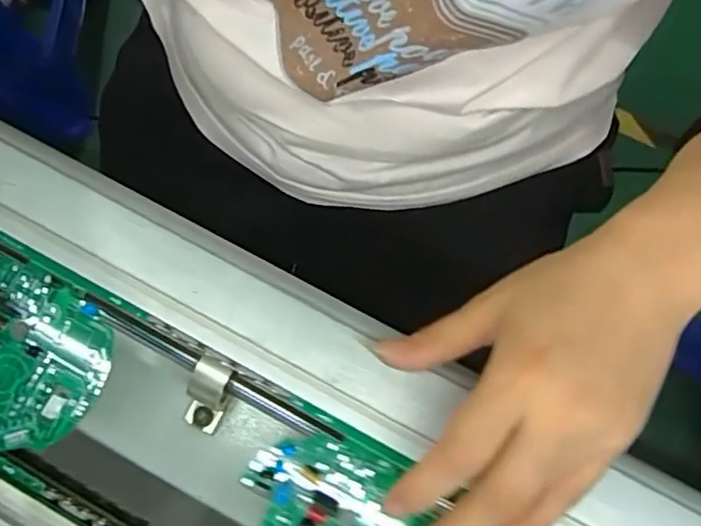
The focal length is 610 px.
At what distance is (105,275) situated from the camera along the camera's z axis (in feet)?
0.95

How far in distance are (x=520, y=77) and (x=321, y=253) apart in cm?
27.7

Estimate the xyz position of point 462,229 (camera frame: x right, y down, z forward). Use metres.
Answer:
(0.100, -0.031, 0.550)

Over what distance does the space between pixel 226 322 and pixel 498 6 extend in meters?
0.18

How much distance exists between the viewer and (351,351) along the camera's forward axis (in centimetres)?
28.4

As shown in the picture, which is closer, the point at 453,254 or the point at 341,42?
the point at 341,42

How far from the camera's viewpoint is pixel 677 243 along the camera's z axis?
0.867ft

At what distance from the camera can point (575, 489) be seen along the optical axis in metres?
0.25

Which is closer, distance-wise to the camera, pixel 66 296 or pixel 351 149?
pixel 66 296

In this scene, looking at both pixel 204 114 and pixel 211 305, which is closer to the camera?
pixel 211 305

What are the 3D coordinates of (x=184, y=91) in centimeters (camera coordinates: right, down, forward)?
(-12.2, -12.6, 43.8)

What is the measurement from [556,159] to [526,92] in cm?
11.4

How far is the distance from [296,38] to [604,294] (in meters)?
0.20

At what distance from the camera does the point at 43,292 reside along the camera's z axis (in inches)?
11.71

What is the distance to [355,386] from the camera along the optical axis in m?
0.28

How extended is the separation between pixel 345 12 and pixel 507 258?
0.30 meters

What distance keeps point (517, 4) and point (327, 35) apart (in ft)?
0.34

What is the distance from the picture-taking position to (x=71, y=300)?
0.30 m

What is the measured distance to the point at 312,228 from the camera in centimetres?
56.4

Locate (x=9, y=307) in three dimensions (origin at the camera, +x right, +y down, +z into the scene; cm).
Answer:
(-16.9, 2.2, 29.5)

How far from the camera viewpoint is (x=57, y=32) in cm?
97.8

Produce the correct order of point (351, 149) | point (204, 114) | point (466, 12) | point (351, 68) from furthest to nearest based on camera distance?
point (204, 114) > point (351, 149) > point (351, 68) > point (466, 12)

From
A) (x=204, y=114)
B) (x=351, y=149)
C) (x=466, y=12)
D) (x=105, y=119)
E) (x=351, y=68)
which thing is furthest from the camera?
(x=105, y=119)
